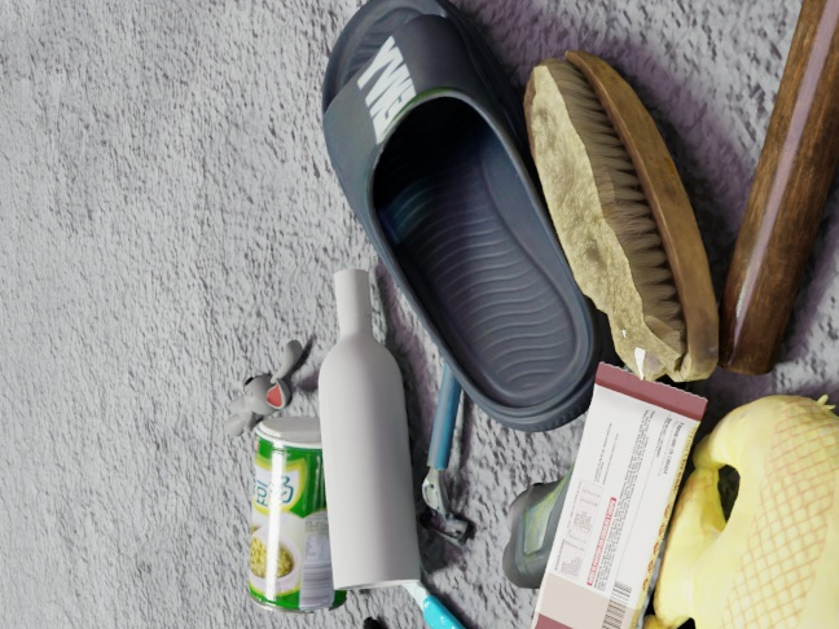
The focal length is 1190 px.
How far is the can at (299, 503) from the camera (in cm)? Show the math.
Edge pixels: (269, 417), (300, 612)
Physical span across the line of sight ≈ 13.0 cm
Span in pixels = √((300 − 269)² + (612 − 417)²) = 197 px
Distance = focal length × physical span ÷ span in pixels = 1190 × 13.0 ÷ 197 = 78.5 cm
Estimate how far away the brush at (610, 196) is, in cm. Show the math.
Edge pixels: (564, 55), (696, 382)
Physical span across the line of sight ≈ 16.3 cm
Span in pixels = √((696 − 564)² + (382 − 55)²) = 353 px
Distance = focal length × physical span ÷ span in pixels = 1190 × 16.3 ÷ 353 = 54.9 cm
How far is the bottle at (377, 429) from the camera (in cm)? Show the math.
Edge pixels: (351, 269), (379, 588)
Physical span across the line of sight ≈ 19.7 cm
Span in pixels = √((379 − 351)² + (588 − 269)²) = 320 px
Distance = focal length × physical span ÷ span in pixels = 1190 × 19.7 ÷ 320 = 73.3 cm
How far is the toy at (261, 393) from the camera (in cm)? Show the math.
Edge pixels: (226, 423), (305, 351)
Physical span across the line of sight ≈ 7.6 cm
Span in pixels = √((305 − 226)² + (423 − 351)²) = 107 px
Distance = focal length × physical span ÷ span in pixels = 1190 × 7.6 ÷ 107 = 84.5 cm
